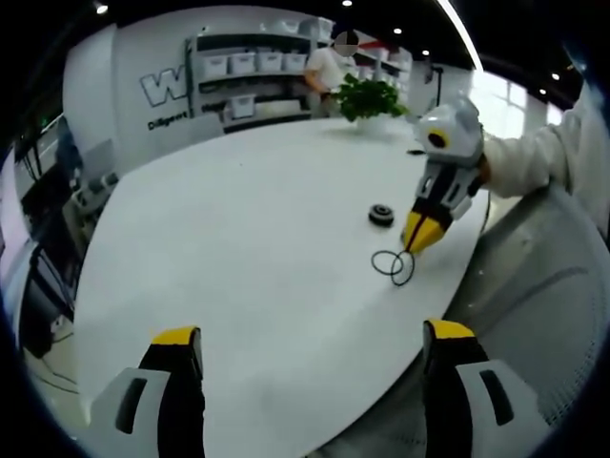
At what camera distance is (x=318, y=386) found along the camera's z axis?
0.140m

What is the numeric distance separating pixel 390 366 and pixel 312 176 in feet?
1.358

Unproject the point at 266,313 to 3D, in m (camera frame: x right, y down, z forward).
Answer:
(-0.045, 0.084, 0.200)

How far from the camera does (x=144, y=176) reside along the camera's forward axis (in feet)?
1.892

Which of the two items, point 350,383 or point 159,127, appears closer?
point 350,383

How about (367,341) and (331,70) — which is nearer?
(367,341)

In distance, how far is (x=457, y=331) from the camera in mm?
74

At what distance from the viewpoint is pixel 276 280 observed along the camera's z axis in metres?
0.235

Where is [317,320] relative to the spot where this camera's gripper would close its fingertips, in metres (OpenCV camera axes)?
(0.005, 0.029, 0.079)

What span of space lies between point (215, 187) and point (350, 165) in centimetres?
35.3

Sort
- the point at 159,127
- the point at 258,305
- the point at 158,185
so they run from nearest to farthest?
the point at 258,305 → the point at 158,185 → the point at 159,127

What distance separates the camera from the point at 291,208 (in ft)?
1.163

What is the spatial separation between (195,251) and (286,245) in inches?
5.48

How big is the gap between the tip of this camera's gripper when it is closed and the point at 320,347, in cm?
7.4

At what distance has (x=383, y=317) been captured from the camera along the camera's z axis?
7.63 inches

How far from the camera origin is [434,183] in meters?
0.216

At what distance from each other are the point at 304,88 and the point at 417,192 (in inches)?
122.17

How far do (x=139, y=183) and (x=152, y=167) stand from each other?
194 millimetres

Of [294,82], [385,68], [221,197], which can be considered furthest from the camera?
[385,68]

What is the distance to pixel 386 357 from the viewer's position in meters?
0.158

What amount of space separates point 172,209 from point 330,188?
1.145 ft

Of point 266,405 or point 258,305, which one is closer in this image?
point 266,405

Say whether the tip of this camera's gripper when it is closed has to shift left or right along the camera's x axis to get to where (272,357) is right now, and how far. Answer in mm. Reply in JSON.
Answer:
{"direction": "left", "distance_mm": 38}

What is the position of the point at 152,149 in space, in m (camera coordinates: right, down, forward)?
(-1.015, -0.549, 0.939)

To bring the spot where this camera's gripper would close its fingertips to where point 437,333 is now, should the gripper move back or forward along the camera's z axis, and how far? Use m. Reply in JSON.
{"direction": "back", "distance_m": 0.037}

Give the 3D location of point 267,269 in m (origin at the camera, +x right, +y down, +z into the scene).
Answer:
(-0.052, 0.044, 0.247)

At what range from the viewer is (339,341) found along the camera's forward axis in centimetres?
17.6
